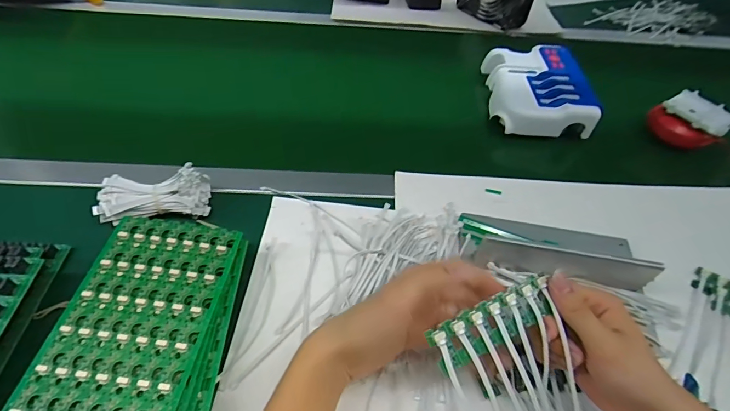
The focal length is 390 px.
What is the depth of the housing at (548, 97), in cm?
63.0
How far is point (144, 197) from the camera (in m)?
0.426
